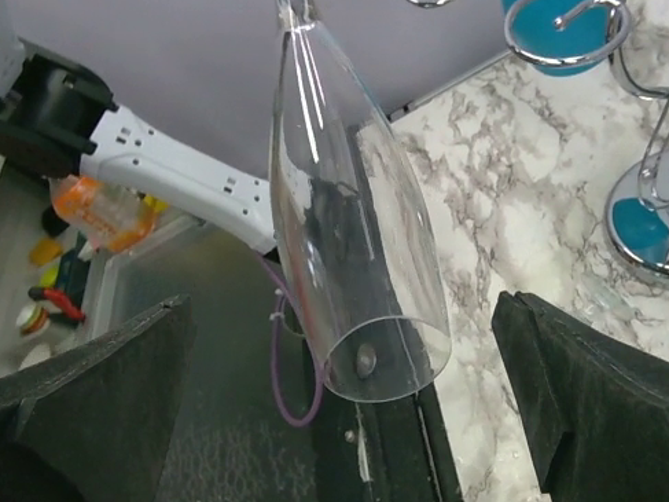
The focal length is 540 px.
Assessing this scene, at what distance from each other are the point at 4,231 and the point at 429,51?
7.758 feet

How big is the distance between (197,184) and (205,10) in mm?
295

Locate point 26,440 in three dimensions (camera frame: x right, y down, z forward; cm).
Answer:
(-4.4, 2.7, 8.1)

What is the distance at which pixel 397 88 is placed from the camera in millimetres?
793

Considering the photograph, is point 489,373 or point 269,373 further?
point 269,373

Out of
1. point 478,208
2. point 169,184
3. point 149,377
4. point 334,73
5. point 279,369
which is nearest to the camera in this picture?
point 149,377

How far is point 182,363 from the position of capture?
143 millimetres

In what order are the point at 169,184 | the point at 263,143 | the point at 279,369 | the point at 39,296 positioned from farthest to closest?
the point at 39,296
the point at 263,143
the point at 279,369
the point at 169,184

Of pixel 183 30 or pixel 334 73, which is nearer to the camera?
pixel 334 73

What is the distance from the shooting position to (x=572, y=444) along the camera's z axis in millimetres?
102

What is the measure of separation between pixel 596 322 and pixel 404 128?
38.9 cm

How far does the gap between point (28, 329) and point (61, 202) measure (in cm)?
163.3

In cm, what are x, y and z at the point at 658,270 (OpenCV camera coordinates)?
(28.5, 1.7, 45.3)

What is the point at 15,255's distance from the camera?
97.96 inches

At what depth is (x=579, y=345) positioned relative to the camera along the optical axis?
3.85 inches

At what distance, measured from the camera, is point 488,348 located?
0.53 m

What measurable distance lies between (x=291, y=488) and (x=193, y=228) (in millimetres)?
490

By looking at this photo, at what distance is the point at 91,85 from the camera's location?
0.47 m

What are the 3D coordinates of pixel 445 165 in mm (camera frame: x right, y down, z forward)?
(141, -108, 674)

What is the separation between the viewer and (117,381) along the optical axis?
0.354ft

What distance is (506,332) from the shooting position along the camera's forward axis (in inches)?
5.86

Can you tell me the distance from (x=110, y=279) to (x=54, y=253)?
1.75 metres

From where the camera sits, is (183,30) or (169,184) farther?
(183,30)
